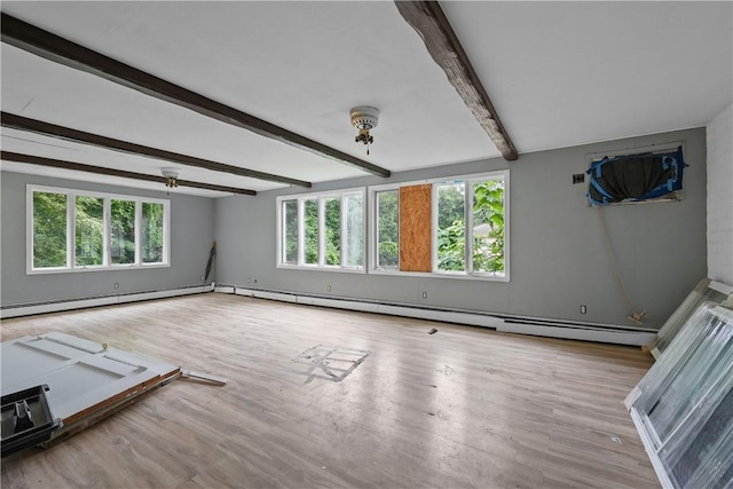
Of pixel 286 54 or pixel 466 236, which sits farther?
pixel 466 236

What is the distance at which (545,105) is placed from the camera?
3.03m

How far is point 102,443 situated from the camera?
81.9 inches

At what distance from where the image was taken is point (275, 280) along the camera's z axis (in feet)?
24.8

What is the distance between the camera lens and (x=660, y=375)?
2.51 metres

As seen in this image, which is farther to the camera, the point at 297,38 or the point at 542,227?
the point at 542,227

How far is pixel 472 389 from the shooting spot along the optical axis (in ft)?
9.21

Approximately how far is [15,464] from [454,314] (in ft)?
15.8

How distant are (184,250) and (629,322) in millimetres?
9061

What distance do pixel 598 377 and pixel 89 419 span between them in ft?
14.1

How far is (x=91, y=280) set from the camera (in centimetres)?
649

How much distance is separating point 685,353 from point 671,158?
240 cm

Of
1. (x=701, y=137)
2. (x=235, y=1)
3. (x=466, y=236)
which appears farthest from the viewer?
(x=466, y=236)

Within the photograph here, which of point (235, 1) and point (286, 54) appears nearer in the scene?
point (235, 1)

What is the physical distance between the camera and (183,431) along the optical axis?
220cm

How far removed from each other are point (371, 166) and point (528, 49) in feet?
11.0

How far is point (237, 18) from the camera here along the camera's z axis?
182 cm

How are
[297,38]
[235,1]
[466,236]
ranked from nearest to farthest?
[235,1] < [297,38] < [466,236]

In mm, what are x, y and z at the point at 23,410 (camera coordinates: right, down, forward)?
(-2466, 1194, 2260)

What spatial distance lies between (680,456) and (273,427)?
8.05 ft

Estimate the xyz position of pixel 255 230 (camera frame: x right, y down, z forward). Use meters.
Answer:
(-2.79, -0.35, 7.93)

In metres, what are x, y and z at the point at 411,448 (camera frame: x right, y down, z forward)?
(0.29, 1.30, 2.01)

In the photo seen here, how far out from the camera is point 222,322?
5.30m
